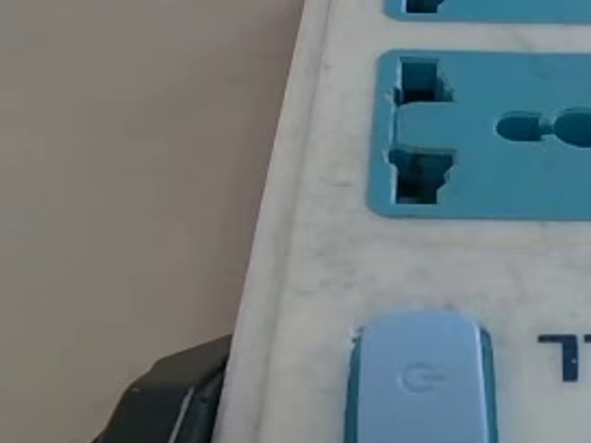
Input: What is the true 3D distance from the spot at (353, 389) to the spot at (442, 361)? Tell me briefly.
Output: About 0.3 in.
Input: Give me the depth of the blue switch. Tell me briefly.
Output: Maybe 2.6 in.
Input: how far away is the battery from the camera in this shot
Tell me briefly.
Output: I don't see the battery anywhere in the frame.
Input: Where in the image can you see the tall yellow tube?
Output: This photo doesn't show any tall yellow tube.
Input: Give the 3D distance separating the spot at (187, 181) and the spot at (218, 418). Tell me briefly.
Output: Somewhere around 3.4 in.
